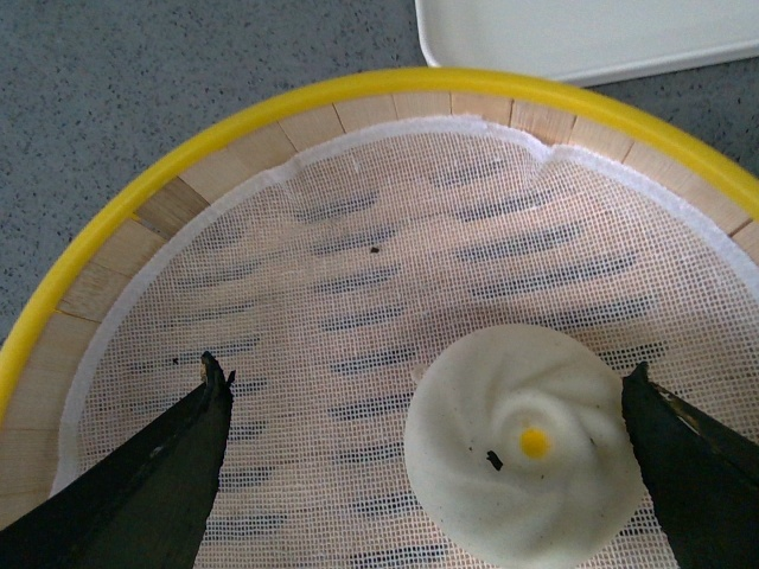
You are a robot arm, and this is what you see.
Along the gripper's pointing direction, the yellow-rimmed wooden steamer basket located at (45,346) lies ahead of the fingertips by 1 inch.
The round white steamed bun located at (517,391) lies to the gripper's right.
The yellow-rimmed wooden steamer basket lies to the gripper's left.
